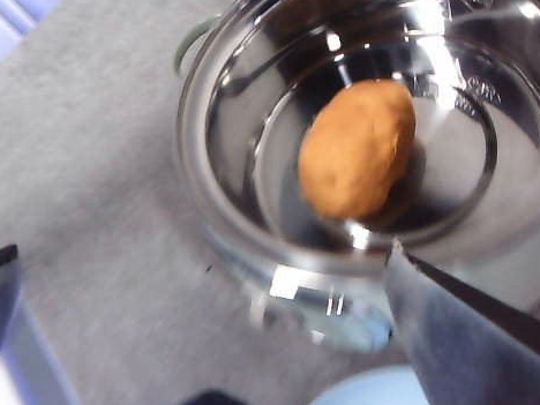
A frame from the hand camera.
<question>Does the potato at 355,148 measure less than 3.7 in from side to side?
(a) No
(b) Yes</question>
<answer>(b)</answer>
